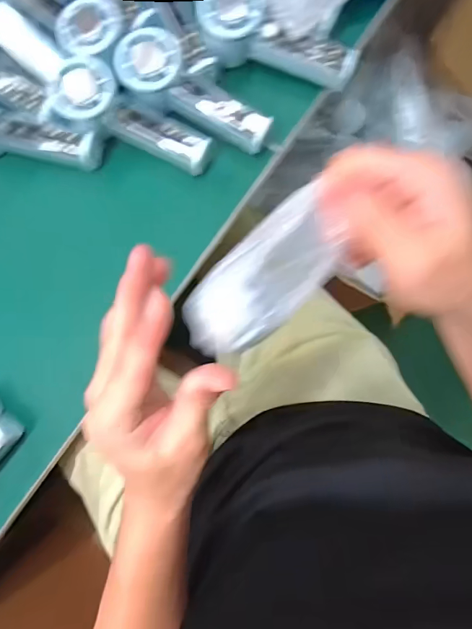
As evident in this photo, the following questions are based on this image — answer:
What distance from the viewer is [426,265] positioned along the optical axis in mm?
204

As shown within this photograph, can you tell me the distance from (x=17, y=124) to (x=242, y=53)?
23.3cm

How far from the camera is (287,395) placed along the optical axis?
1.502 ft

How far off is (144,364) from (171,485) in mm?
82

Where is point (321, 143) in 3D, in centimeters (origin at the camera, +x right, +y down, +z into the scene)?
(14.7, -29.5, 71.7)

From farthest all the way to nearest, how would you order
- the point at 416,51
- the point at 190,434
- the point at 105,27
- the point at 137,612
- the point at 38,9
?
the point at 416,51, the point at 38,9, the point at 105,27, the point at 137,612, the point at 190,434

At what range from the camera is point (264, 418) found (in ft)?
1.45

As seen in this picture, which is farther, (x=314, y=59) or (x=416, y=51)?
(x=416, y=51)

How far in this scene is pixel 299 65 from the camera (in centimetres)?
41.6

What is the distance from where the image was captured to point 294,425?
41.4 centimetres

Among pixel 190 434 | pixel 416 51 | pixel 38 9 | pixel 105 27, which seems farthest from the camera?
pixel 416 51

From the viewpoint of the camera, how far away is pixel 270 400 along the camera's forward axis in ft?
1.50

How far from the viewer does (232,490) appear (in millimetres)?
376

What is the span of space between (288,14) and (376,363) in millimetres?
364

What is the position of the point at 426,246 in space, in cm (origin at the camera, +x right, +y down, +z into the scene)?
(9.2, -3.3, 20.3)

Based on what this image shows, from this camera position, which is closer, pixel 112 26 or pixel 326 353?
pixel 112 26

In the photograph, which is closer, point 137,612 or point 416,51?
point 137,612

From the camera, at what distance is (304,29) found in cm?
39.3

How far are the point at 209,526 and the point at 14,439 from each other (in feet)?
0.69

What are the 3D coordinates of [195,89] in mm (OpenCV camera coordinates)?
(-40, -223, 413)

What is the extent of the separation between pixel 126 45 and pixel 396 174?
321 millimetres

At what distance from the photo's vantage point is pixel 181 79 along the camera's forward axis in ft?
1.33

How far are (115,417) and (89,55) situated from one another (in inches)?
13.79
